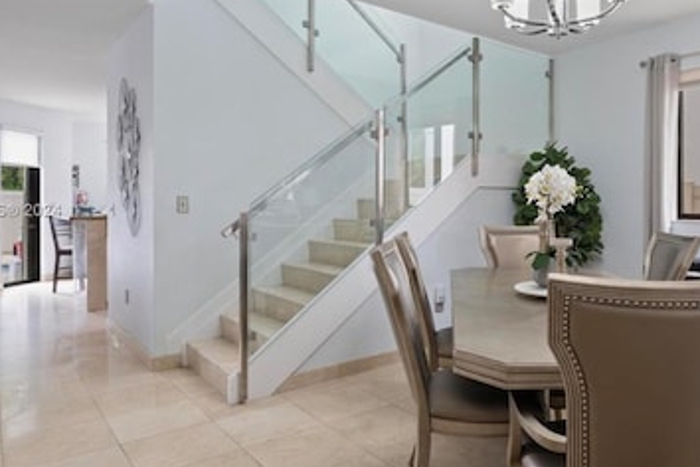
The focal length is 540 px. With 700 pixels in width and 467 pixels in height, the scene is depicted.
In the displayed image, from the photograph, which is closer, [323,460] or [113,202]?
[323,460]

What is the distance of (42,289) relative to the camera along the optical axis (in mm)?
8044

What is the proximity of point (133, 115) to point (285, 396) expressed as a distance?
2.48m

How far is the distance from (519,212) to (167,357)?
3.04 m

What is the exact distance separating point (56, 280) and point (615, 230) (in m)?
6.98

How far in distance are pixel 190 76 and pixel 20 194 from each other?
5742 mm

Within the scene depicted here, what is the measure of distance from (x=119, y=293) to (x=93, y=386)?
131 centimetres

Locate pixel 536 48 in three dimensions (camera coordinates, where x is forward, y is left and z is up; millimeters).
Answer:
(4797, -1777, 1750)

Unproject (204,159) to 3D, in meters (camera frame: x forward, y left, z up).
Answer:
(4.22, 1.03, 0.56)

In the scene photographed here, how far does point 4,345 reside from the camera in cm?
503

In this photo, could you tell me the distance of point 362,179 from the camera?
3938 millimetres

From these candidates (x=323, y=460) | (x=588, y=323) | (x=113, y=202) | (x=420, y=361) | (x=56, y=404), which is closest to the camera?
(x=588, y=323)

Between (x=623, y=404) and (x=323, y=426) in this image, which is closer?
(x=623, y=404)

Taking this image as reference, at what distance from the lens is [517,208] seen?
4.75 meters

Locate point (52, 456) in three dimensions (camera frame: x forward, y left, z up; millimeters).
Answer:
(2845, 1344, -1029)

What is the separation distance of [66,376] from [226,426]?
5.21 feet

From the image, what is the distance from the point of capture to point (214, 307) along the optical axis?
435 cm

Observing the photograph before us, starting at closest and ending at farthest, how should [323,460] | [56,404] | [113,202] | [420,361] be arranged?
[420,361], [323,460], [56,404], [113,202]

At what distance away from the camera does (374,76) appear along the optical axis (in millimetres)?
5157

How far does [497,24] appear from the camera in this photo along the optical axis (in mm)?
4169

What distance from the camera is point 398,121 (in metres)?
4.14

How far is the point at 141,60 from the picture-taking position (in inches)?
168
